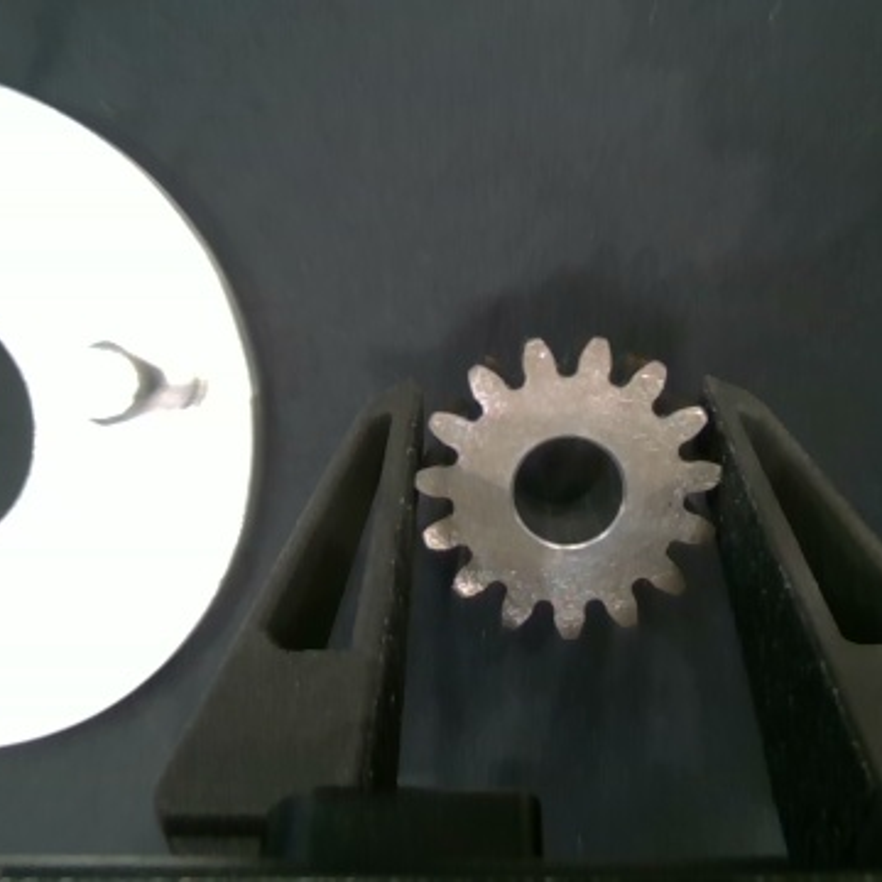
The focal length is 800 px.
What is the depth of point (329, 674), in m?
0.07
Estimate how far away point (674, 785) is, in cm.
16.4
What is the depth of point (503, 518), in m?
0.11
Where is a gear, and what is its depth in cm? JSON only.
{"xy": [567, 572], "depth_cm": 10.9}
